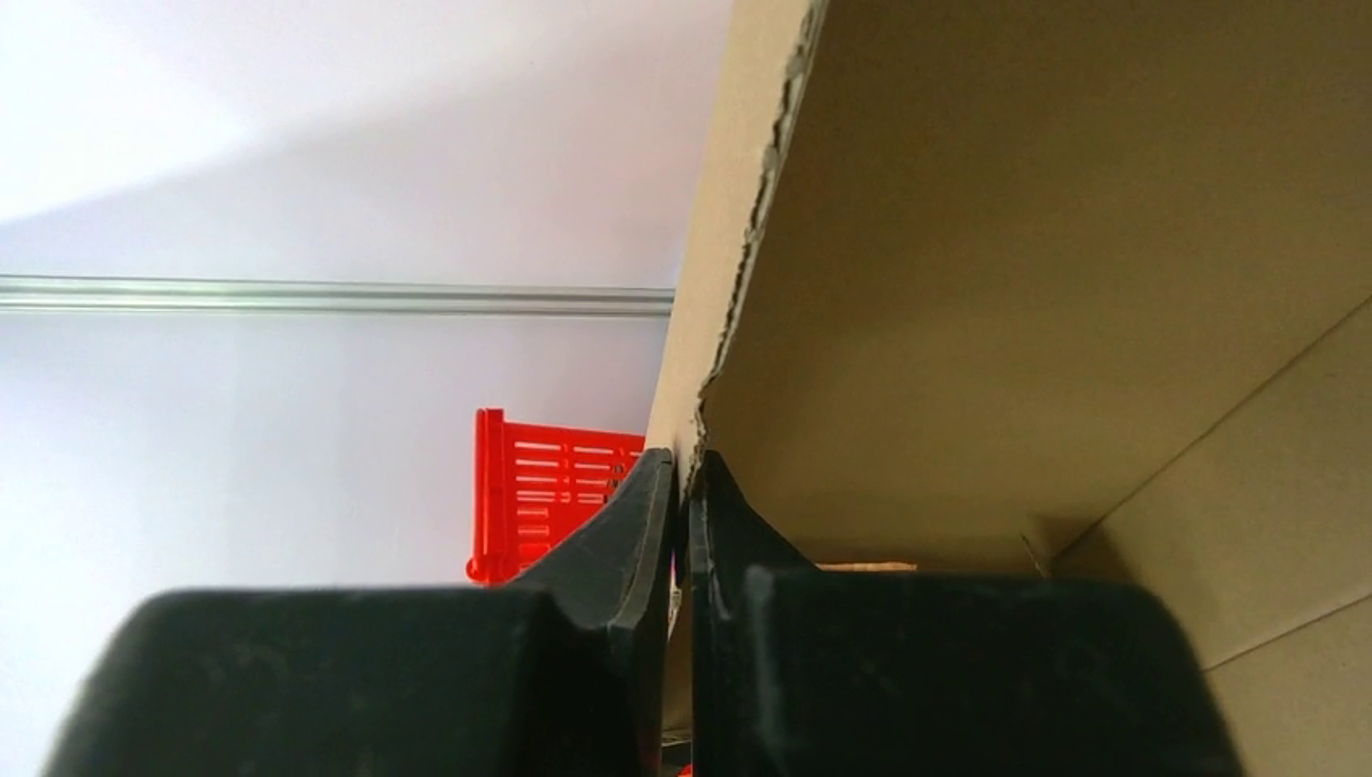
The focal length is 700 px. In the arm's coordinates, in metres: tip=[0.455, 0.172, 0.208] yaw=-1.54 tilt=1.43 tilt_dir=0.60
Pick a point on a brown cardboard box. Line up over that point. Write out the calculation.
Brown cardboard box: pixel (1036, 233)
Where the gripper would land: (1345, 461)
Gap right in the image ≈ 0.020 m (as if seen from straight overhead; perspective puts the point's pixel left of the landing spot)
Gap up in the image ≈ 0.051 m
Image right, in the arm's axes = (cos(yaw), sin(yaw)) = (cos(-1.54), sin(-1.54)) = (0.031, -1.000)
Image up, in the arm's axes = (-sin(yaw), cos(yaw)) = (1.000, 0.031)
Move = gap right * image right + gap up * image up = 0.020 * (0.031, -1.000) + 0.051 * (1.000, 0.031) = (0.052, -0.018) m
New position = tip + move = (0.455, 0.172) + (0.052, -0.018) = (0.507, 0.154) m
Length of the move = sqrt(0.052^2 + (-0.018)^2) = 0.055 m
Already lined up (within 0.02 m)? 0.055 >= 0.02, so no
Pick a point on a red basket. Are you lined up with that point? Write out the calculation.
Red basket: pixel (550, 468)
Where the gripper would land: (1345, 461)
Gap right in the image ≈ -0.447 m
Gap up in the image ≈ -0.003 m
Image right, in the arm's axes = (cos(yaw), sin(yaw)) = (cos(-1.54), sin(-1.54)) = (0.031, -1.000)
Image up, in the arm's axes = (-sin(yaw), cos(yaw)) = (1.000, 0.031)
Move = gap right * image right + gap up * image up = -0.447 * (0.031, -1.000) + (-0.003) * (1.000, 0.031) = (-0.017, 0.447) m
New position = tip + move = (0.455, 0.172) + (-0.017, 0.447) = (0.438, 0.619) m
Length of the move = sqrt((-0.017)^2 + 0.447^2) = 0.447 m
Lined up (within 0.02 m)? 0.447 >= 0.02, so no
